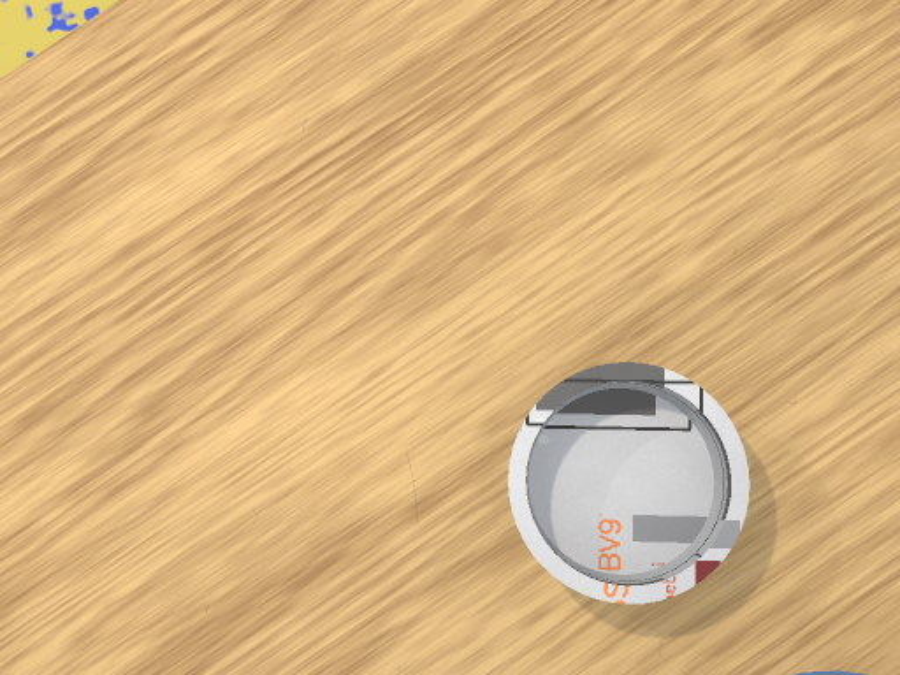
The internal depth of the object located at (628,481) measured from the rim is 0.7 inches.
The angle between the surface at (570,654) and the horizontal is 0 degrees.
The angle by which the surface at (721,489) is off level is 85 degrees.
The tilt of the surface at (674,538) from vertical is 90 degrees.
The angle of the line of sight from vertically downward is 7 degrees.
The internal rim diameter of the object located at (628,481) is 2.1 inches.
